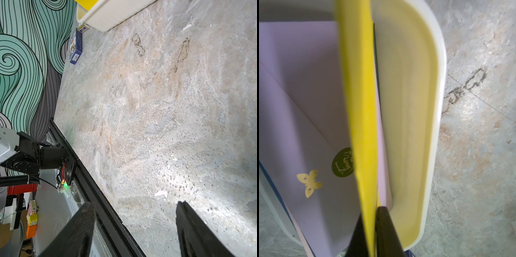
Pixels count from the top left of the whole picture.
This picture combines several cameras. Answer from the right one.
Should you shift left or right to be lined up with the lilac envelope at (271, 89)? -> left
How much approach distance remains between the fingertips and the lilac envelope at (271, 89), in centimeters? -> 2.6
